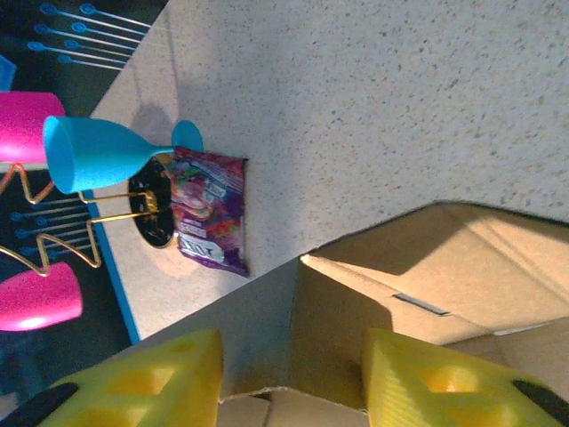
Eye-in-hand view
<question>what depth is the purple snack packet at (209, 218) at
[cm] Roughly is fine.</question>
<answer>43 centimeters</answer>
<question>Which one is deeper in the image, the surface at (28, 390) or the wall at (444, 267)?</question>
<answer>the surface at (28, 390)</answer>
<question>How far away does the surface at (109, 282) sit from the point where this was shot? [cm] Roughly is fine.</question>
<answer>79 centimeters</answer>
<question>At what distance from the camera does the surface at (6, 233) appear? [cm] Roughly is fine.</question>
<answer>68 centimeters</answer>
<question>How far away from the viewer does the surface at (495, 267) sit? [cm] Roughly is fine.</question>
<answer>12 centimeters</answer>
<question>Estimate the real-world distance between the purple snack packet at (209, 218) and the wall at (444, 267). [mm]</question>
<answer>348 millimeters</answer>
